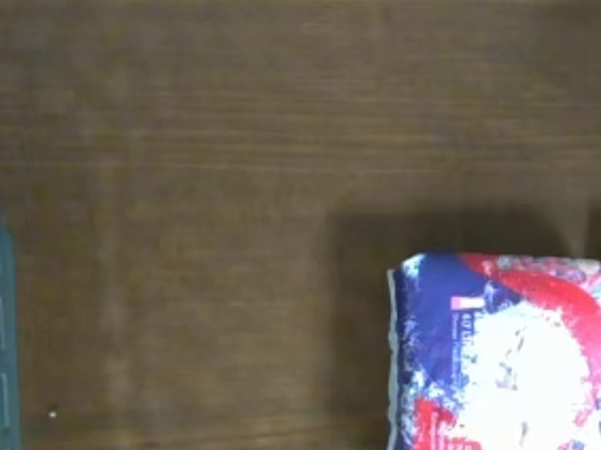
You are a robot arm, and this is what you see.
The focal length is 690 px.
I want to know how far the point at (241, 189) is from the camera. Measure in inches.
16.0 in.
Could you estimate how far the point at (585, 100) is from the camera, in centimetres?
40.4 cm.
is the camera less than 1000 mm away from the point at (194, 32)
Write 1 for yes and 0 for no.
1
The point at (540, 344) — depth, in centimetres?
32.3 cm.
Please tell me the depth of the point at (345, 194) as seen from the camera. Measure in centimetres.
40.3 cm.
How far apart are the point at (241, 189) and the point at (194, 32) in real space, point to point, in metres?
0.095 m.
